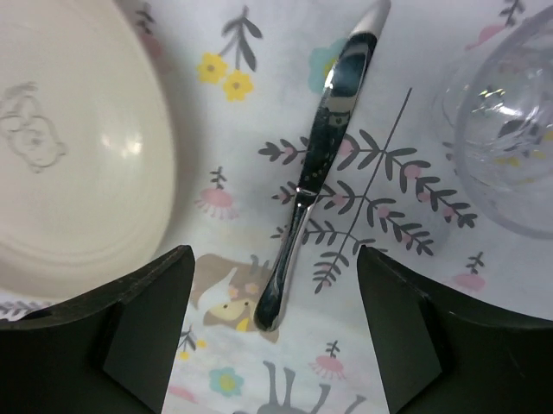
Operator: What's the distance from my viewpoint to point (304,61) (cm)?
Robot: Roughly 15.5 centimeters.
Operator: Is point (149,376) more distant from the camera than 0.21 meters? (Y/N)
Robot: N.
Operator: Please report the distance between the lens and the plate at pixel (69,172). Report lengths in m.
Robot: The plate at pixel (69,172) sits about 0.199 meters away.
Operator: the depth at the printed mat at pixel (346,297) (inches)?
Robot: It's roughly 7.8 inches from the lens.
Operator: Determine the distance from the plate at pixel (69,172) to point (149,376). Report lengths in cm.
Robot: About 14.7 centimeters.
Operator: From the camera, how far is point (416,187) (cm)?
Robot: The depth is 16.7 centimeters.
